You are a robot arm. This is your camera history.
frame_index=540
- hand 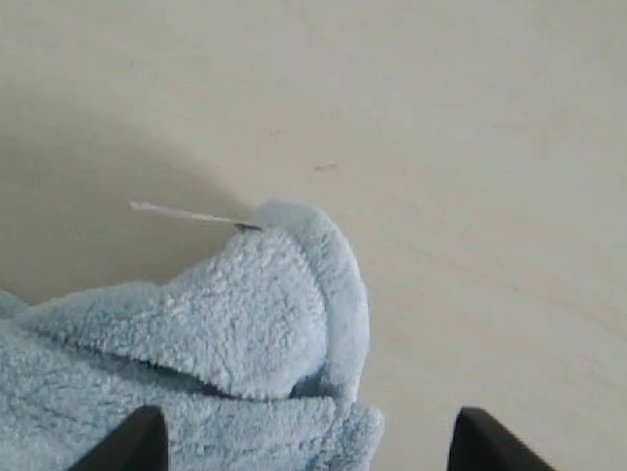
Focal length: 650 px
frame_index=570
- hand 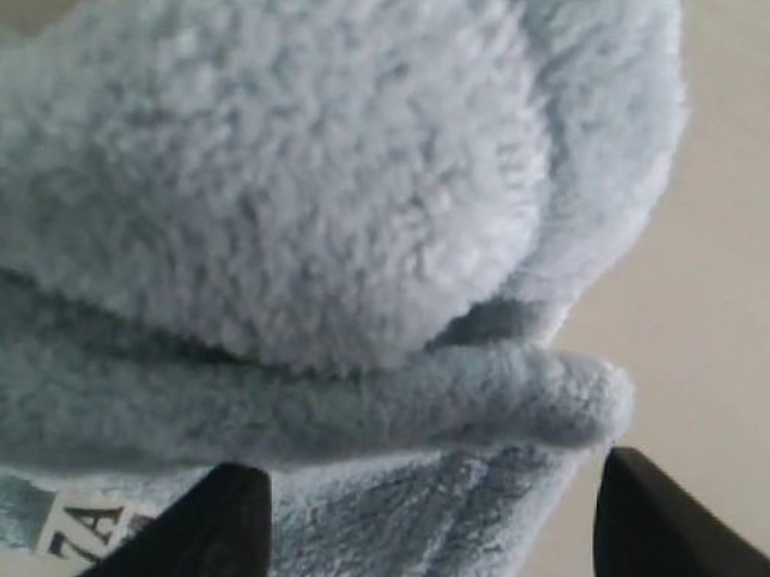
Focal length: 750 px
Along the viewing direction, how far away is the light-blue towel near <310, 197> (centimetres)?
The camera is 8.0 centimeters from the light-blue towel near <310, 197>.

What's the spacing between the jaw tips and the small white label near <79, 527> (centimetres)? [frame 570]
I estimate 7.4 centimeters.

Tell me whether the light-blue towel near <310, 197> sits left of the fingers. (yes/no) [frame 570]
yes

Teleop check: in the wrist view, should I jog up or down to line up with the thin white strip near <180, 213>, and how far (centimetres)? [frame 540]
Approximately 0.4 centimeters up.

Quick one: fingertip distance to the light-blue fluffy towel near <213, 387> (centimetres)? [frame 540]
11.7 centimeters in a straight line.

